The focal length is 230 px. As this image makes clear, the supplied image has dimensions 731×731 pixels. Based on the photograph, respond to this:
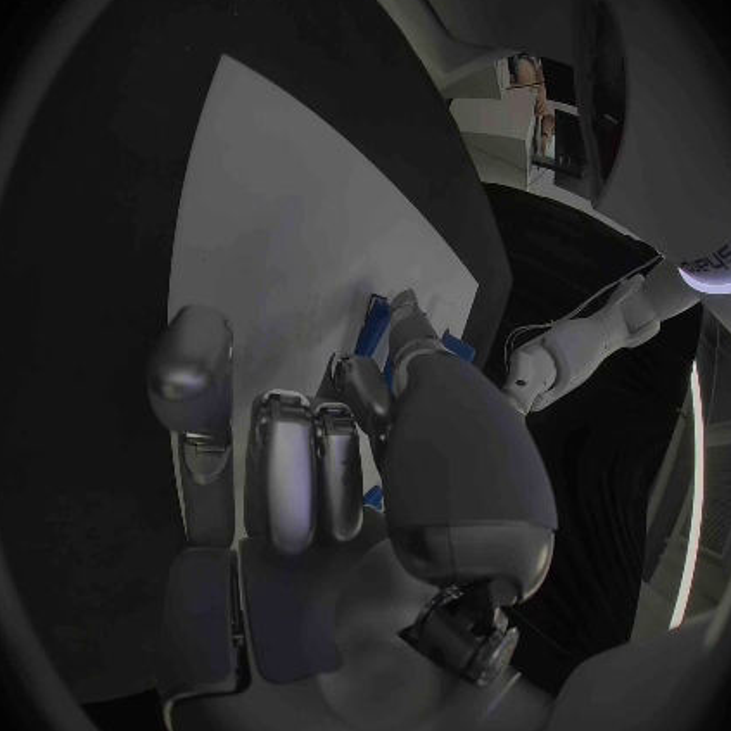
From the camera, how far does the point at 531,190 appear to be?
1.12 metres

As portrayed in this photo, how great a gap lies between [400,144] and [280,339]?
0.461 ft

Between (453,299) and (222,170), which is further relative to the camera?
(453,299)

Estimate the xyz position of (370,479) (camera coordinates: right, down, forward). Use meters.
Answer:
(0.008, 0.126, 0.306)

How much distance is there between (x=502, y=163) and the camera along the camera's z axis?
1052 mm

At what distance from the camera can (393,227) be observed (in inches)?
6.50

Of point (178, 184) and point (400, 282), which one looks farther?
point (400, 282)

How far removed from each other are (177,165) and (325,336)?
11.5cm

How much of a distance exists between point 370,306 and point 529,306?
1288mm

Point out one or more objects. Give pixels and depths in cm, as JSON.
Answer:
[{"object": "thin bar", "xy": [377, 318], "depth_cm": 15.9}]

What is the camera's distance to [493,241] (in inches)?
14.21

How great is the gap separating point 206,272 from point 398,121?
5.91 inches

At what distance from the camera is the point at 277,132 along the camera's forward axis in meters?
0.08

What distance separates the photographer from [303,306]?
0.433ft

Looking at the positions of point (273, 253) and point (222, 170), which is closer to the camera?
point (222, 170)

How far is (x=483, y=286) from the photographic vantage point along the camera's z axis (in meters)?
0.39

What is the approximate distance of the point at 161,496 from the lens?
0.316ft

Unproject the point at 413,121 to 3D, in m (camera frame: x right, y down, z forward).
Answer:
(0.039, -0.152, 0.142)
